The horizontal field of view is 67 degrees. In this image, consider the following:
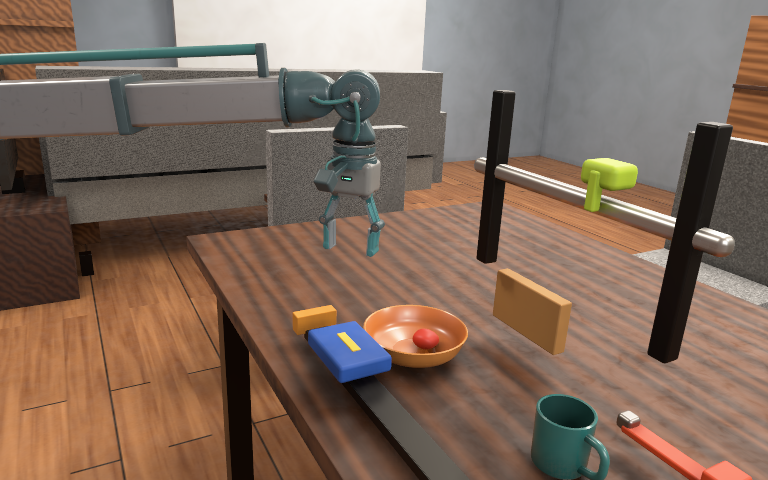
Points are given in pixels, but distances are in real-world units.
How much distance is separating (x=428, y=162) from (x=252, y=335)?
3.00 m

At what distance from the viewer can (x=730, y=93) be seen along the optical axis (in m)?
4.91

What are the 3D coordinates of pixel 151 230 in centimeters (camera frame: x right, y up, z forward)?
(-153.7, 6.3, 385.5)

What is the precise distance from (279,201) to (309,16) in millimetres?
3625

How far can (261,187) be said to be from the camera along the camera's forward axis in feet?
11.21

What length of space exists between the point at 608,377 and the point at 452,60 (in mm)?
5443

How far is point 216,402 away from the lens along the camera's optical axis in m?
2.12

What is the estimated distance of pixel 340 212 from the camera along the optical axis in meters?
2.03

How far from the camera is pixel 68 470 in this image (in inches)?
69.59

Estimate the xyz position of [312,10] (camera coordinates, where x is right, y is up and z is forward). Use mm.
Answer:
(-617, 1982, 5036)

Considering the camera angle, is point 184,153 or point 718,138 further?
point 184,153

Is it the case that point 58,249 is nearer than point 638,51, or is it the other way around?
point 58,249

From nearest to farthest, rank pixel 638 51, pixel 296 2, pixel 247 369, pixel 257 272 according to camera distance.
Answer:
pixel 257 272 < pixel 247 369 < pixel 296 2 < pixel 638 51

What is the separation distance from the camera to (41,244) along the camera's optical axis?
270.6 centimetres

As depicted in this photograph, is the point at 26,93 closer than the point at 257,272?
Yes

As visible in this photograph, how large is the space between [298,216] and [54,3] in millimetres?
2216

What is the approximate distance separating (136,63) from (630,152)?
4.63 metres

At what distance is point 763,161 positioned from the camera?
2.02m

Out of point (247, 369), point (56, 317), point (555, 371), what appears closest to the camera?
point (555, 371)

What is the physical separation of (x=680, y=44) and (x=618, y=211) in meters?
5.35

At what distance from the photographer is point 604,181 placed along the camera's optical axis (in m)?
0.76

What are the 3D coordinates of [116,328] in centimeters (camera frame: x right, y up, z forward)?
(-119.3, -39.5, 260.0)

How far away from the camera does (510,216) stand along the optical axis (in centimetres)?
184.1
